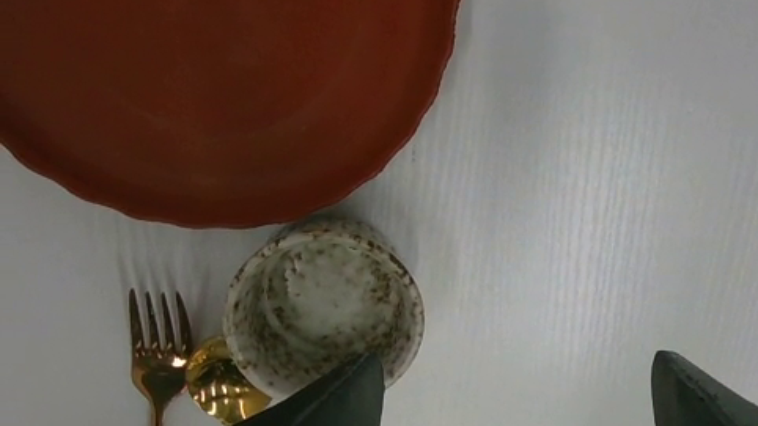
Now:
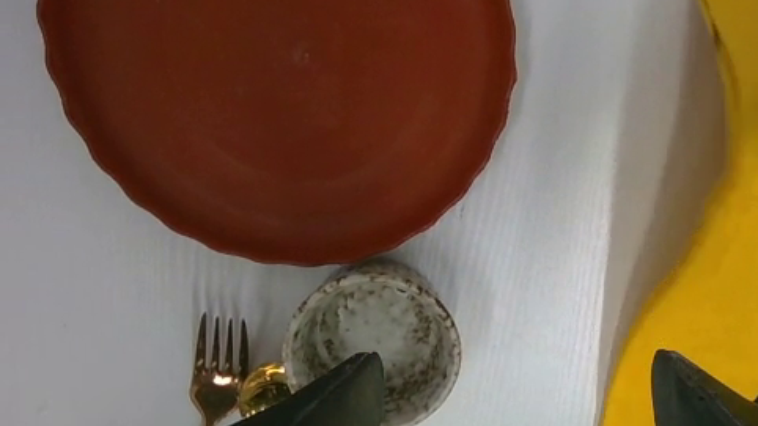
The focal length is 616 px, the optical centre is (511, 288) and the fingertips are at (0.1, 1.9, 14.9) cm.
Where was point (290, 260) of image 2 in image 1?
[222, 223]
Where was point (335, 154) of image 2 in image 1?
[262, 98]
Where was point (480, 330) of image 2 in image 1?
[445, 284]
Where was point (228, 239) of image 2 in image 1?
[148, 204]
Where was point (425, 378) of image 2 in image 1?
[388, 340]
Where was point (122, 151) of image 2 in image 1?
[8, 110]
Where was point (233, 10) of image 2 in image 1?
out of view
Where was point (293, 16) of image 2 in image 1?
out of view
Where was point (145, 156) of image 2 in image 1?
[36, 113]
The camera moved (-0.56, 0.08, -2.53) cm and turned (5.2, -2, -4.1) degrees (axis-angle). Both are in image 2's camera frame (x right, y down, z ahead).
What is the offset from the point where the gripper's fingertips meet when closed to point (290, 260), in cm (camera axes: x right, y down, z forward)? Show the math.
In image 1: (222, 223)
Lens distortion: small
Without the rotation = (222, 223) rotated by (-5.2, 2, 4.1) degrees = (253, 260)
Shift in x = 253 - 290 = -37 px
Pixels from centre = 253 - 511 = -258 px
Depth = (focal length × move right - pixels from centre × move ahead) / shift = (616 × (-0.56) - (-258) × (-2.53)) / (-37) = (-344.96 - 652.74) / (-37) = -997.7 / (-37) = 27.0 cm
Right of the camera = (x - centre x) × depth / focal length = (290 - 511) × 27.0 / 616 = -9.7 cm
Down from the camera = (y - centre y) × depth / focal length = (260 - 288) × 27.0 / 616 = -1.2 cm
Offset = (right, down, depth) - fingertips = (-9.7, -1.2, 27.0) - (0.1, 1.9, 14.9) = (-9.8, -3.1, 12.1) cm
Would the fingertips close on that exact spot? no
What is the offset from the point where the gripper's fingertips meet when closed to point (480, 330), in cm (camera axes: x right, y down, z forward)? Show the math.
In image 1: (445, 284)
Lens distortion: small
Without the rotation = (445, 284) rotated by (-5.2, 2, 4.1) degrees = (465, 336)
Shift in x = 465 - 480 = -15 px
Pixels from centre = 465 - 511 = -46 px
Depth = (focal length × move right - pixels from centre × move ahead) / shift = (616 × (-0.56) - (-46) × (-2.53)) / (-15) = (-344.96 - 116.38) / (-15) = -461.34 / (-15) = 30.8 cm
Right of the camera = (x - centre x) × depth / focal length = (480 - 511) × 30.8 / 616 = -1.6 cm
Down from the camera = (y - centre y) × depth / focal length = (330 - 288) × 30.8 / 616 = 2.1 cm
Offset = (right, down, depth) - fingertips = (-1.6, 2.1, 30.8) - (0.1, 1.9, 14.9) = (-1.7, 0.2, 15.9) cm
Would the fingertips close on that exact spot? no
